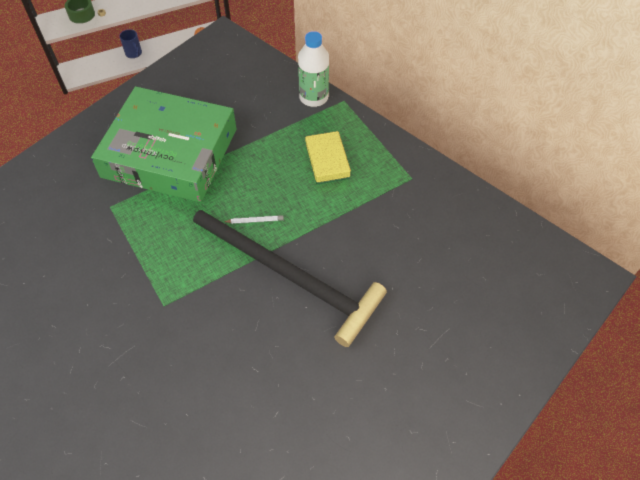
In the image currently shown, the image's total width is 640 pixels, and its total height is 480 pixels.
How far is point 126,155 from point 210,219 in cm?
18.9

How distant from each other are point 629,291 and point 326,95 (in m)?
1.357

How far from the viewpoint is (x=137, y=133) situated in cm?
113.9

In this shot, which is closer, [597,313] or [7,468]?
[7,468]

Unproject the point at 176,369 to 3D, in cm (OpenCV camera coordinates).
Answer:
(-21.5, 19.4, 96.8)

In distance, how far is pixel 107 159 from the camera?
110.7 cm

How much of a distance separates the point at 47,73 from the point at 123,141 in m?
1.717

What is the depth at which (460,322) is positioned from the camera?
1.011m

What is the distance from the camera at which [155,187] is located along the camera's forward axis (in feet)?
3.712

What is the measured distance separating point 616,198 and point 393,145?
473mm

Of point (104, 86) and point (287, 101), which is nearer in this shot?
point (287, 101)

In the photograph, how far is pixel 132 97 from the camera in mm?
1186

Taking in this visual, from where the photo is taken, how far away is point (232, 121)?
118.7 centimetres

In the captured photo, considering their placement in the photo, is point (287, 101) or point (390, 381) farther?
point (287, 101)

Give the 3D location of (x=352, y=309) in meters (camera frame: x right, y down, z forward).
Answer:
(0.050, 0.107, 0.994)

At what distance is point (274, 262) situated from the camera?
1038 mm

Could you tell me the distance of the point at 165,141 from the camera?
3.706 ft

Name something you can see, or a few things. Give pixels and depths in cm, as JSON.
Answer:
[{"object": "sponge", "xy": [327, 158], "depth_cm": 115.2}, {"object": "box", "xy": [165, 143], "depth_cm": 112.7}]
